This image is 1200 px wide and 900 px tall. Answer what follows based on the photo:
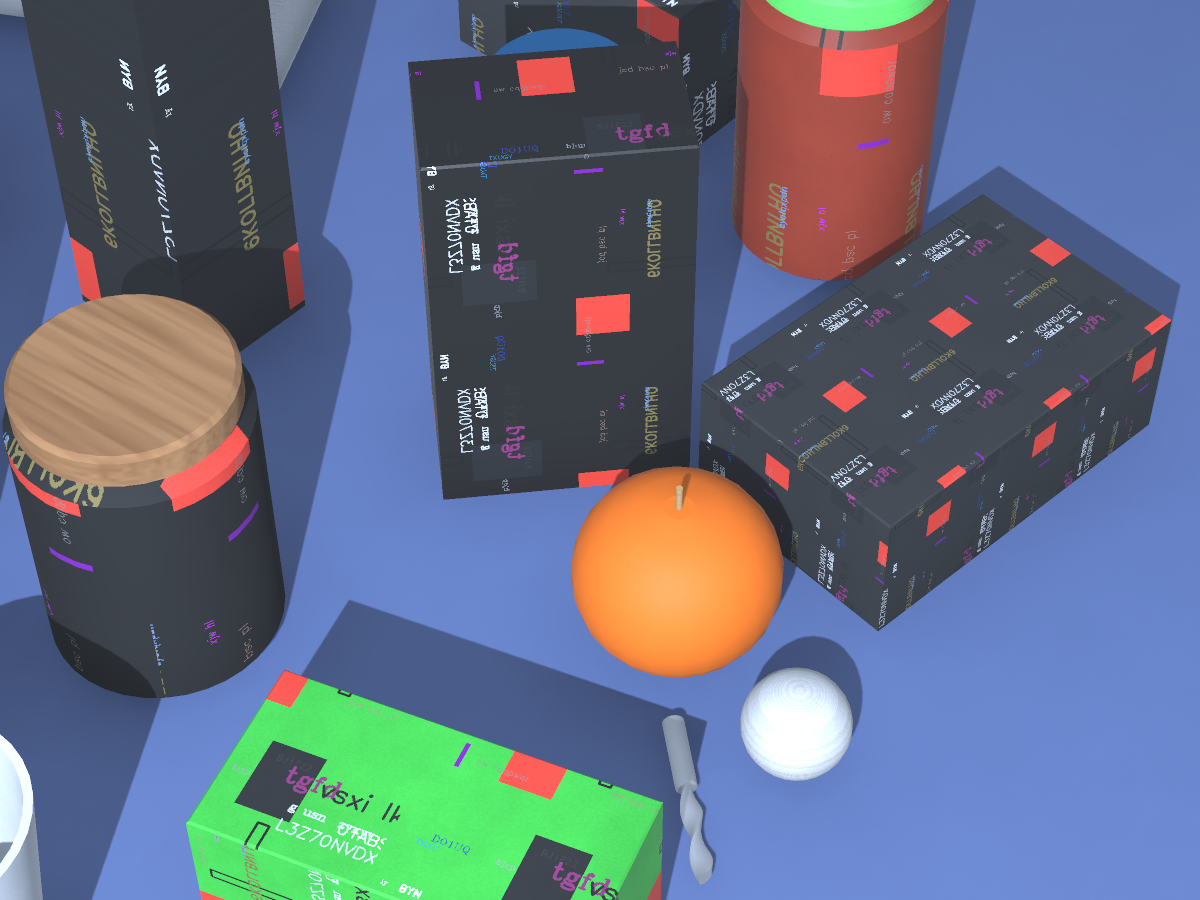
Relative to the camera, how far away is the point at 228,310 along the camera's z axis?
1071mm

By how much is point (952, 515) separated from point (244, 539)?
0.26 meters

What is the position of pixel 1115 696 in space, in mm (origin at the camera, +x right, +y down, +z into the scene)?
(189, 90, 972)

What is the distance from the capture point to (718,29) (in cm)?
113.9

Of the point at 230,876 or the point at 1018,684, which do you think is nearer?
the point at 230,876

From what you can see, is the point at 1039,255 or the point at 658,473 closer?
the point at 658,473

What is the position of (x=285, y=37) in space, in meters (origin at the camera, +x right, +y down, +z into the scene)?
(-0.142, -0.186, 1.197)

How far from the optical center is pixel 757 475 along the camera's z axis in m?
1.00

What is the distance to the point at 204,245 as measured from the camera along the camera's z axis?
40.86 inches

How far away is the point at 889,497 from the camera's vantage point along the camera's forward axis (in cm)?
95.7

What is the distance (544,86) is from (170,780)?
0.28 m

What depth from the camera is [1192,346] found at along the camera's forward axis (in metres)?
1.09

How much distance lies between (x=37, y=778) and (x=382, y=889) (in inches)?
7.10

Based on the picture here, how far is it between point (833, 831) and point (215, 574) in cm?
23.5

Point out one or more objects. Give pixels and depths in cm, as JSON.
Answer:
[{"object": "jar", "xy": [145, 494], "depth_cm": 88.9}]

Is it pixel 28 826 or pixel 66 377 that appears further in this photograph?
pixel 66 377

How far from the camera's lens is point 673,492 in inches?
37.23

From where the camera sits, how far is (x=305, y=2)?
1215 mm
